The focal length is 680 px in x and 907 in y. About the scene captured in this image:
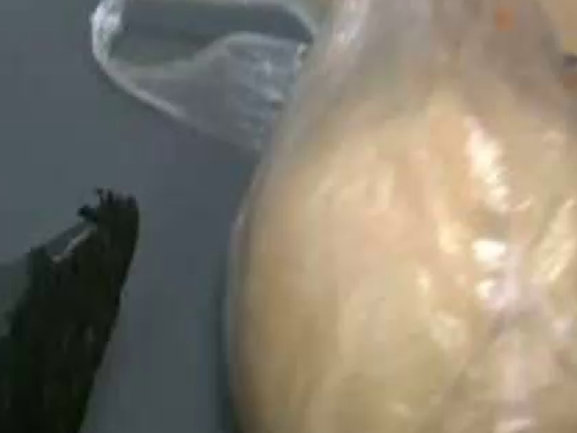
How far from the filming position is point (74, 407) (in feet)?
0.341

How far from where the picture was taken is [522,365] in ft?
0.295

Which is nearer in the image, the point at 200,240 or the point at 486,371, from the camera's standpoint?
the point at 486,371

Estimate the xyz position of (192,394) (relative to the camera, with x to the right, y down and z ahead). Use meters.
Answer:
(-0.018, 0.026, 0.135)

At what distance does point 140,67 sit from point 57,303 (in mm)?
106

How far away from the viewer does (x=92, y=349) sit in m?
0.109

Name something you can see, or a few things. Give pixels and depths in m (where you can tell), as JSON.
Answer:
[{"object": "thin clear bag", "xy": [211, 43]}, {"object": "bun", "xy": [452, 344], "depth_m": 0.090}]

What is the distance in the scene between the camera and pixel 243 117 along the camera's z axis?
184mm

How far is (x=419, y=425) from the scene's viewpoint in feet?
0.295

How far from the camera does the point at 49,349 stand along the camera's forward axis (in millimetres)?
97

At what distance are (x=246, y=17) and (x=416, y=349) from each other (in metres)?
0.138

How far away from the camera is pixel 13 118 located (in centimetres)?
18.6

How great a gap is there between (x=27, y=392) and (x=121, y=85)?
0.363 feet

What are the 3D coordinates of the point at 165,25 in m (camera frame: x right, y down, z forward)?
(-0.036, -0.043, 0.210)

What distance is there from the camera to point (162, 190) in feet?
0.551
